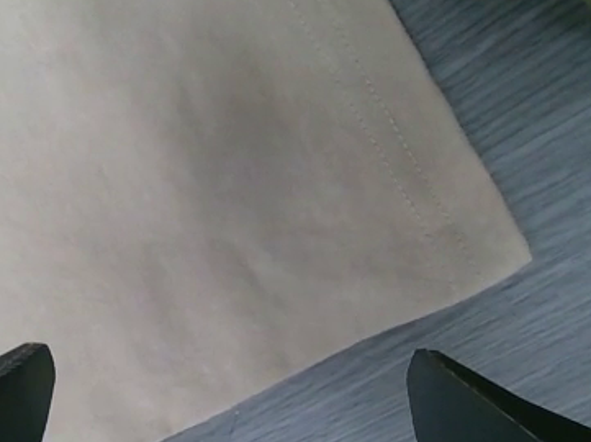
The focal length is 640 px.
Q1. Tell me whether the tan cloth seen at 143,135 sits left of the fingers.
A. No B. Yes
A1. B

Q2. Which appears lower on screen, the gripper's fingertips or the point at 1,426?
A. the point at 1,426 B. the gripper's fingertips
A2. A

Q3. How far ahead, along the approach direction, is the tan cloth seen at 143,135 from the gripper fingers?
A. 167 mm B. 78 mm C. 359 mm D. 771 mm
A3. B

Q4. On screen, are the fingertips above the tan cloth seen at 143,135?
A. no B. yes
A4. A

